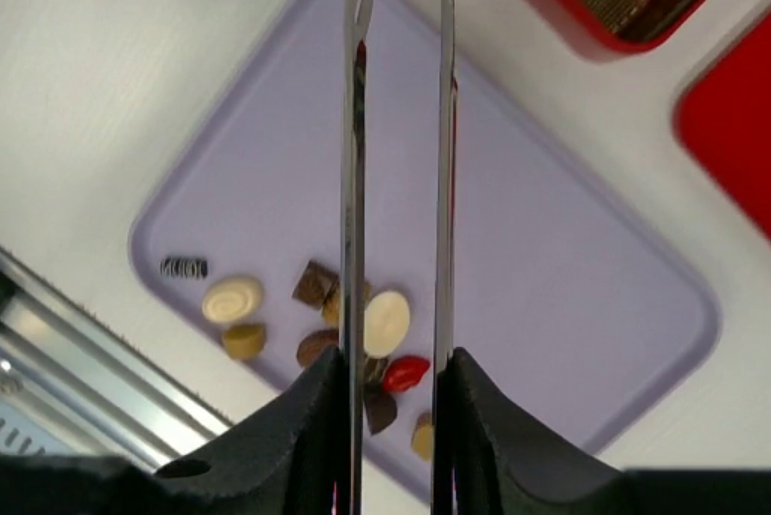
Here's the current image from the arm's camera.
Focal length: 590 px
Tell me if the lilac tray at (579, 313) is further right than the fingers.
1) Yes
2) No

1

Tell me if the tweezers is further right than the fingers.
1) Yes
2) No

2

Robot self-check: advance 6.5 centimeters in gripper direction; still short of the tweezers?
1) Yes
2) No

1

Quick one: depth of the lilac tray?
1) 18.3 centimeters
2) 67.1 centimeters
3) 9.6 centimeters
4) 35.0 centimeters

4

